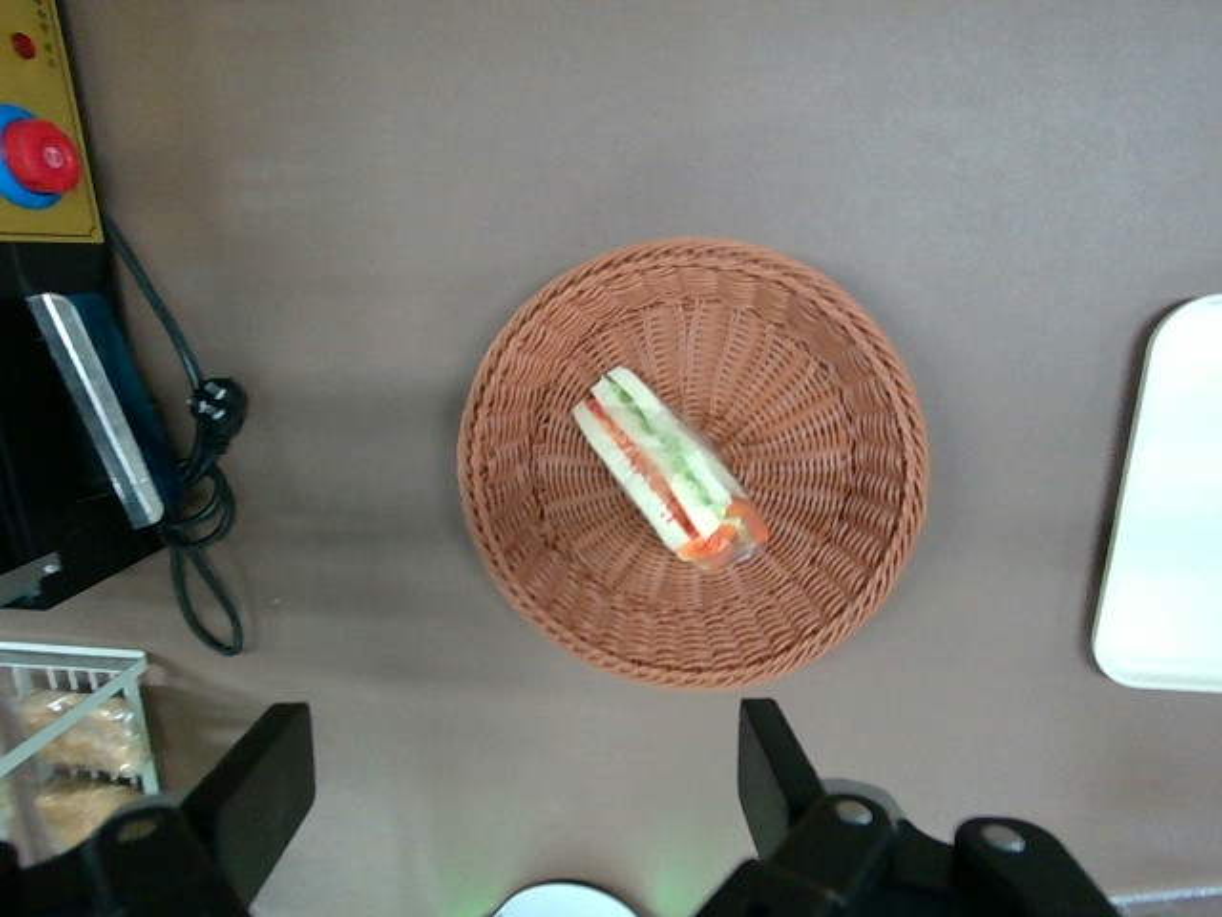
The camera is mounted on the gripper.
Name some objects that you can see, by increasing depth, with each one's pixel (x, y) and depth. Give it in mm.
1. wrapped sandwich: [673, 476], 416 mm
2. red emergency stop button: [37, 153], 447 mm
3. wicker basket: [808, 402], 482 mm
4. white tray: [1159, 616], 502 mm
5. black power cord: [218, 407], 527 mm
6. packaged bread: [109, 740], 612 mm
7. white plastic basket: [100, 675], 627 mm
8. packaged bread: [71, 809], 641 mm

